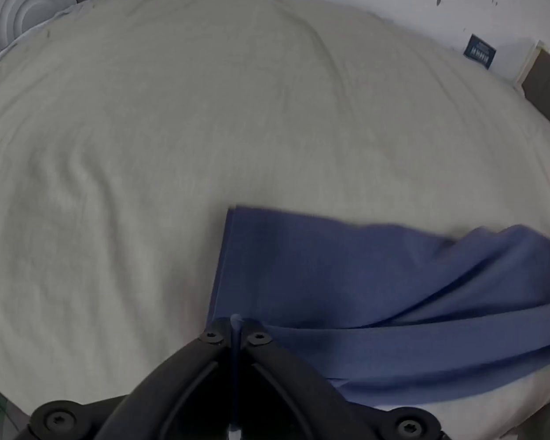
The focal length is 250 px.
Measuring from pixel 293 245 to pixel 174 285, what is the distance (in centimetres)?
7.6

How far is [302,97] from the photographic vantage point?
0.237m

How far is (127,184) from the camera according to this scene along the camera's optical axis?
15.5cm

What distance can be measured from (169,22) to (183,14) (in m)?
0.057

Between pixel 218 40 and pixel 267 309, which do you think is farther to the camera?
pixel 218 40

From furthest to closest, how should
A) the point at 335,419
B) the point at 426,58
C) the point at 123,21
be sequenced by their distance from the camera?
1. the point at 426,58
2. the point at 123,21
3. the point at 335,419

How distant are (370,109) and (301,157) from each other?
0.412ft

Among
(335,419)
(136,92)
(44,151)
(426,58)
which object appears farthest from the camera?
(426,58)

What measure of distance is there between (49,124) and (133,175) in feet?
0.455

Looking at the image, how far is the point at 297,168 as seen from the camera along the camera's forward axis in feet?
0.616

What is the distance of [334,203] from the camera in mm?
178

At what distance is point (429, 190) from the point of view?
0.678ft

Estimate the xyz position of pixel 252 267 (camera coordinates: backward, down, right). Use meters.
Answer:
(-0.146, 0.028, -0.013)

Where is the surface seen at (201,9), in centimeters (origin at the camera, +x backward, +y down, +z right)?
(-38.4, -44.2, -13.8)

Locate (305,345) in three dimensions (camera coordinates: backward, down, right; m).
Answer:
(-0.131, 0.071, 0.019)

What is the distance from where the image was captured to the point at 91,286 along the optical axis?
0.118 metres

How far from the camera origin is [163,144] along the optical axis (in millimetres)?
178

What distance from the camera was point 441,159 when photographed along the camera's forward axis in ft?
0.778

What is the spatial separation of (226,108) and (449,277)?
23.8 centimetres

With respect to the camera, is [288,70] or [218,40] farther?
[218,40]

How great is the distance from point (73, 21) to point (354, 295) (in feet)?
2.632

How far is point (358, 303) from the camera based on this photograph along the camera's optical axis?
5.94 inches

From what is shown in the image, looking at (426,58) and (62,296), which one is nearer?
(62,296)
